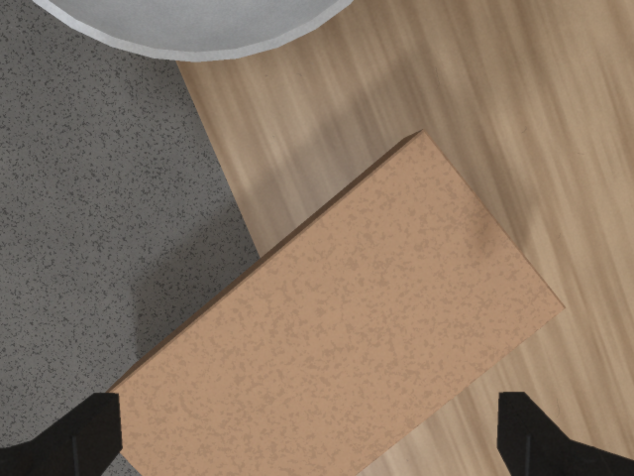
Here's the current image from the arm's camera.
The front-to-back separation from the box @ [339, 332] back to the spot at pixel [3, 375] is 58 mm.
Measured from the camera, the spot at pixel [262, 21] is 193 mm away.
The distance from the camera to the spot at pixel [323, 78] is 213 mm.
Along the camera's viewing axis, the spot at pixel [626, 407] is 227 mm out.
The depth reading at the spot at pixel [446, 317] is 174 mm.
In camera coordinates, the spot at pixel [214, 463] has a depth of 183 mm.
